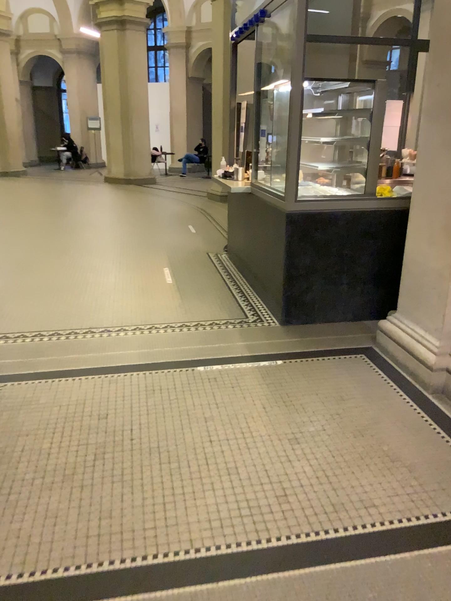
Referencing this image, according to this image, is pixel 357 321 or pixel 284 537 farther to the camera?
pixel 357 321

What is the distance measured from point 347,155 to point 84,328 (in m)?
2.77

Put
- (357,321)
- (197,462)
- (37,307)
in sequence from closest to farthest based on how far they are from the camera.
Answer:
(197,462) < (357,321) < (37,307)

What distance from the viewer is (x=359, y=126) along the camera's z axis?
4141mm

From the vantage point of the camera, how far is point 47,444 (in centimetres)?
255

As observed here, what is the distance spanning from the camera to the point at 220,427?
2707 mm

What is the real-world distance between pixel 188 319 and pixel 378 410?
1.88 metres

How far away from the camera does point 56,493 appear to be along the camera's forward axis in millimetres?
2211

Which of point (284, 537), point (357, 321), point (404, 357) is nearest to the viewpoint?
point (284, 537)

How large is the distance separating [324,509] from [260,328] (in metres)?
2.07

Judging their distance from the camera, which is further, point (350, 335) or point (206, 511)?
point (350, 335)

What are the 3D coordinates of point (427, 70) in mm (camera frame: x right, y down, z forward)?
(1235, -1361, 3045)

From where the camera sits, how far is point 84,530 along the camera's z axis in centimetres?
200

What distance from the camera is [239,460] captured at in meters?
2.44

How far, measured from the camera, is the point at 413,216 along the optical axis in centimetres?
327

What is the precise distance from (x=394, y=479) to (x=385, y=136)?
8.73 ft

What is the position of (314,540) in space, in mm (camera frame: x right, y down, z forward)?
(353, 964, 1958)

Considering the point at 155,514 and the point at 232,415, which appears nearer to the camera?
the point at 155,514

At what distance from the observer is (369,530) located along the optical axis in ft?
6.58

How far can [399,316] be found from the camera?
3.48 metres

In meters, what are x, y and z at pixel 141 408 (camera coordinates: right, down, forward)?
(-0.48, 0.66, 2.88)

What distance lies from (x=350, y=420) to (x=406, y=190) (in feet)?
5.94

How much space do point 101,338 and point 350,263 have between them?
207cm
